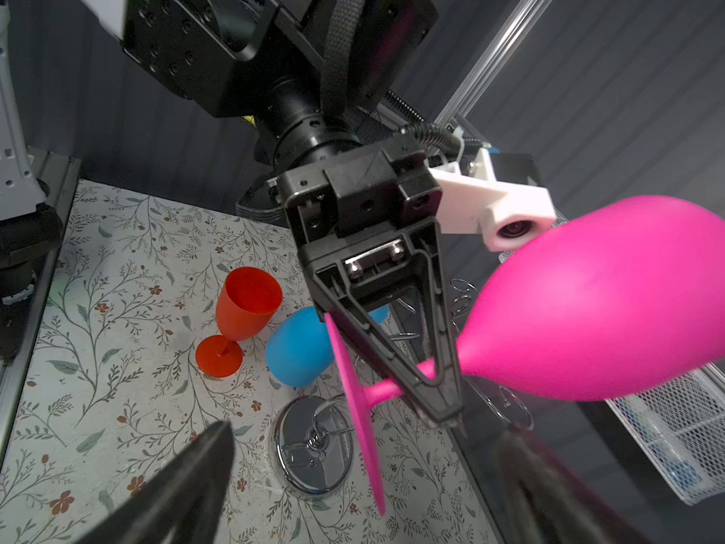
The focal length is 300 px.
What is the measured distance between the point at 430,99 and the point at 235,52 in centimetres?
74.9

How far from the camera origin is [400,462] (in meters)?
0.591

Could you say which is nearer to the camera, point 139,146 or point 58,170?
point 58,170

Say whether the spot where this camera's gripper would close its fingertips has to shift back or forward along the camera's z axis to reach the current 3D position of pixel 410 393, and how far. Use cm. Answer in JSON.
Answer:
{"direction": "forward", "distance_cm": 3.1}

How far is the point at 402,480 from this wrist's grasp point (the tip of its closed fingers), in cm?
57.0

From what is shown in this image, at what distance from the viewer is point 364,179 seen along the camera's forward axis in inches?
4.89

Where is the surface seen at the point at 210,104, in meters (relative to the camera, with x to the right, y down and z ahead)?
(-0.085, -0.088, 0.172)

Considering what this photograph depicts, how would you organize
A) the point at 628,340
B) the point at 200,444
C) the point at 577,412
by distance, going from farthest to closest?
1. the point at 577,412
2. the point at 628,340
3. the point at 200,444

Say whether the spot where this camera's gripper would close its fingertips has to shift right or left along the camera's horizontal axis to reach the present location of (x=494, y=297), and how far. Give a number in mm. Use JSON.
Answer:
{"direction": "right", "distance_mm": 56}

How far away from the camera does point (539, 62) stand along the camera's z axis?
0.681 metres

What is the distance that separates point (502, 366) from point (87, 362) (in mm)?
522

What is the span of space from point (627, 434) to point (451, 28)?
830 mm

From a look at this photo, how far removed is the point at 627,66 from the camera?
551 millimetres

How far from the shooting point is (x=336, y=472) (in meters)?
0.497

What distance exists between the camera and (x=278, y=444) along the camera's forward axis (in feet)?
1.548

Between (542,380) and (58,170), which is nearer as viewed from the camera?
(542,380)

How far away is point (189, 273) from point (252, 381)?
0.758 feet

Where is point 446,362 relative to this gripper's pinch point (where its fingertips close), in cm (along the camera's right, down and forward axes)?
(3.3, -1.3, 3.3)

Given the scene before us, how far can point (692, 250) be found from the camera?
0.385 feet

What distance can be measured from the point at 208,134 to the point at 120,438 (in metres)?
0.549

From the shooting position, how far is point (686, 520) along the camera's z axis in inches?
17.48

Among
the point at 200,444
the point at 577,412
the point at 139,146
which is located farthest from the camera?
the point at 139,146

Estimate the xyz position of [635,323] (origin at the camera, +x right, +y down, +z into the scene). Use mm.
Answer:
(104, 18, 113)

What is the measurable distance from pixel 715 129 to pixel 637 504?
1.855ft

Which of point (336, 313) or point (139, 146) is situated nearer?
point (336, 313)

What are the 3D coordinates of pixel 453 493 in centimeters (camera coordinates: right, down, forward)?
(18.3, 41.5, 61.3)

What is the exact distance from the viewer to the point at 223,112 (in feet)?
0.581
